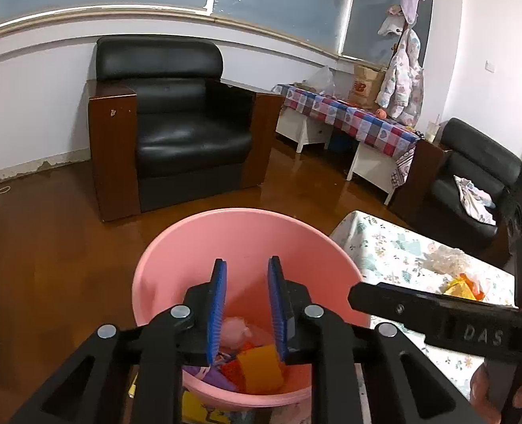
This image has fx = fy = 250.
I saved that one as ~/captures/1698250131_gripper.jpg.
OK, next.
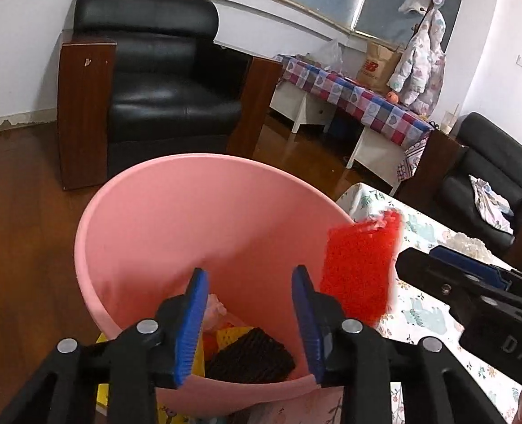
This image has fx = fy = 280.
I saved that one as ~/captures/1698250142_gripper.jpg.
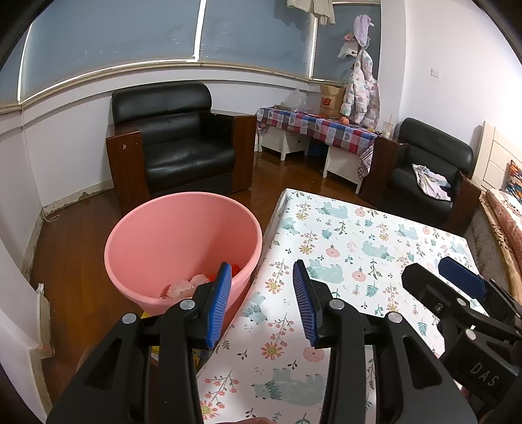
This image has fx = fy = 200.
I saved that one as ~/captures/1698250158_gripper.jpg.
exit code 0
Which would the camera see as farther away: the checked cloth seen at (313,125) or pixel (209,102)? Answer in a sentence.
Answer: When the checked cloth seen at (313,125) and pixel (209,102) are compared by camera distance, the farther is the checked cloth seen at (313,125).
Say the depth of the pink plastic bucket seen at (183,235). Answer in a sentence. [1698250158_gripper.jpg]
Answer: Relative to the camera, the pink plastic bucket seen at (183,235) sits at a depth of 35.9 cm.
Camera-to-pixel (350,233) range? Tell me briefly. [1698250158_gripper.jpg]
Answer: Pixel (350,233) is at a depth of 34.5 cm.
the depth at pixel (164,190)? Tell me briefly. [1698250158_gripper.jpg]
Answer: Pixel (164,190) is at a depth of 98.4 cm.
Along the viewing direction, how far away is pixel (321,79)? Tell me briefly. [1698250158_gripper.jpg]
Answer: Measured from the camera, pixel (321,79) is 205.8 cm away.
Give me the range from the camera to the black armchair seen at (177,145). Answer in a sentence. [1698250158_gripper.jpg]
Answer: Looking through the camera, the black armchair seen at (177,145) is about 114.8 cm away.
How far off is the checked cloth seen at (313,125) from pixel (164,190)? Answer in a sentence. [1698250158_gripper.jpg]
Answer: The distance separating pixel (164,190) and the checked cloth seen at (313,125) is roughly 133.3 cm.
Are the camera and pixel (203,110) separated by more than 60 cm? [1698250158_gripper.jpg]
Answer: Yes.
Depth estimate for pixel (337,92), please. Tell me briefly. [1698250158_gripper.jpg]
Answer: The depth at pixel (337,92) is 157.2 cm.
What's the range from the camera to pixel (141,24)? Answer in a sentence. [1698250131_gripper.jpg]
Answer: Seen from the camera, pixel (141,24) lies at a depth of 98.5 cm.
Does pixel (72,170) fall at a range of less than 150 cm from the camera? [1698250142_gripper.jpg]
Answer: Yes.
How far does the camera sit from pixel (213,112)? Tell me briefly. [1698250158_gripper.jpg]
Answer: From the lens, pixel (213,112) is about 123.4 cm away.
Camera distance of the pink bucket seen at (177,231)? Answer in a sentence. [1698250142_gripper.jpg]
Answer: The distance between the lens and the pink bucket seen at (177,231) is 27.4 cm.
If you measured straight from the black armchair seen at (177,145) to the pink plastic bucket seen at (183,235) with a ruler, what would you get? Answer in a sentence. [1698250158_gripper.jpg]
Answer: The black armchair seen at (177,145) and the pink plastic bucket seen at (183,235) sit about 100.2 cm from each other.
